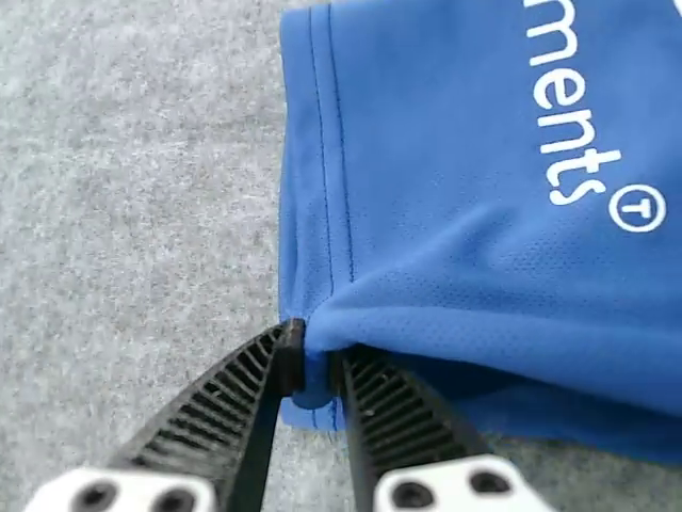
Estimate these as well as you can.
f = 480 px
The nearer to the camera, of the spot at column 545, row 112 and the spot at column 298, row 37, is the spot at column 545, row 112.
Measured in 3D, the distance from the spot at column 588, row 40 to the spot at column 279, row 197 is 0.100 m.
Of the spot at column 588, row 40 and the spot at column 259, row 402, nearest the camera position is the spot at column 259, row 402.
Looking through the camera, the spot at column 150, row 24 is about 0.221 m away.
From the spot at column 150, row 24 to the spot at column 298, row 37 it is 0.100 m.
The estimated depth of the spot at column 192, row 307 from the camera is 0.173 m.
